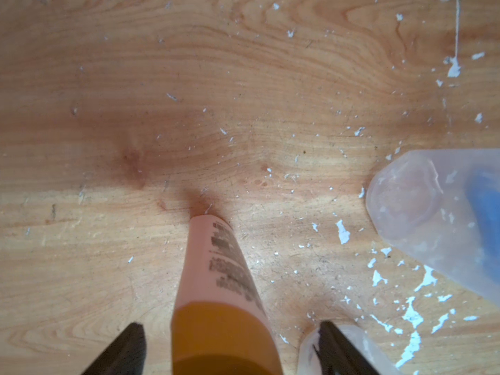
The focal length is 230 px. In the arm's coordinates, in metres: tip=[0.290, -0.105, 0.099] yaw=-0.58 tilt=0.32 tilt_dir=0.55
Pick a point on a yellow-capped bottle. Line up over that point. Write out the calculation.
Yellow-capped bottle: pixel (218, 274)
Spot straight below the gripper: (215, 249)
Offset right in the picture ≈ -0.004 m
Offset up in the picture ≈ 0.025 m, after correcting for the viewing angle (in raw pixels, the point is below the landing spot)
Picture right, in the arm's axes = (cos(yaw), sin(yaw)) = (cos(-0.58), sin(-0.58)) = (0.836, -0.548)
Picture up, in the arm's axes = (-sin(yaw), cos(yaw)) = (0.548, 0.836)
Move = offset right · picture right + offset up · picture up = -0.004 · (0.836, -0.548) + 0.025 · (0.548, 0.836) = (0.010, 0.023) m
New position = tip + move = (0.290, -0.105) + (0.010, 0.023) = (0.300, -0.082) m
Distance to move = √(0.010² + 0.023²) = 0.025 m
Lined up already (within 0.02 m)? 0.025 ≥ 0.02, so no
